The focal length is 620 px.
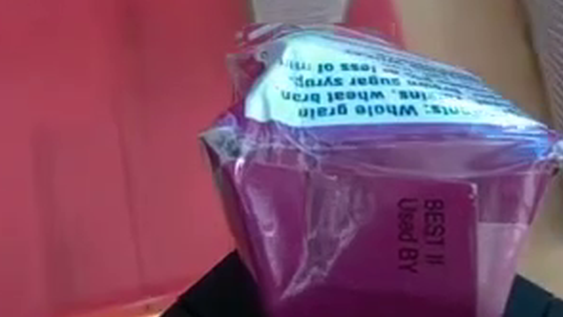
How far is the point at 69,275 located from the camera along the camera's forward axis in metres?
0.30

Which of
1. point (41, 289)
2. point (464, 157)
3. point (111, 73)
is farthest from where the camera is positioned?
point (111, 73)

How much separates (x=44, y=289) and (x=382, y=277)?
27.0 cm

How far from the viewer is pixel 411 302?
0.216 feet

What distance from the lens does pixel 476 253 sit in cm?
6.5

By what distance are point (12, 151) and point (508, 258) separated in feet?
0.97

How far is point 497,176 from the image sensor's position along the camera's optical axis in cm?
6.4

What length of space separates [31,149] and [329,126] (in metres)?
0.28

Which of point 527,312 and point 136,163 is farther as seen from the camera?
point 136,163

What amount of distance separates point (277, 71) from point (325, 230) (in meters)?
0.02

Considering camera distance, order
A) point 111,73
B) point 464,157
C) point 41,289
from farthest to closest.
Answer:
point 111,73
point 41,289
point 464,157

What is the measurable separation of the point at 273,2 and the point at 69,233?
157 millimetres

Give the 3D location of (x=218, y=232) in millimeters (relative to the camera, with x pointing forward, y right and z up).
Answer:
(305, -30, -36)

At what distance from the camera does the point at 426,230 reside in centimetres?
6.4

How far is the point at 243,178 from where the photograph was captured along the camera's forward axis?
0.216ft

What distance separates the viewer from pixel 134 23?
0.33 m

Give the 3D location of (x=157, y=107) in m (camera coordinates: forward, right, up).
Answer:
(0.319, -0.063, 0.026)

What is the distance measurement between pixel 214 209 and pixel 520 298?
241mm

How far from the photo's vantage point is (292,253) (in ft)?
0.22

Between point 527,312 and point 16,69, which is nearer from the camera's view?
point 527,312

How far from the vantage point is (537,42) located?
0.977ft

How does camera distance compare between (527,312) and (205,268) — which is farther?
(205,268)

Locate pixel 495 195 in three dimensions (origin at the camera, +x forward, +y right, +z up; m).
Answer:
(0.064, 0.022, -0.004)
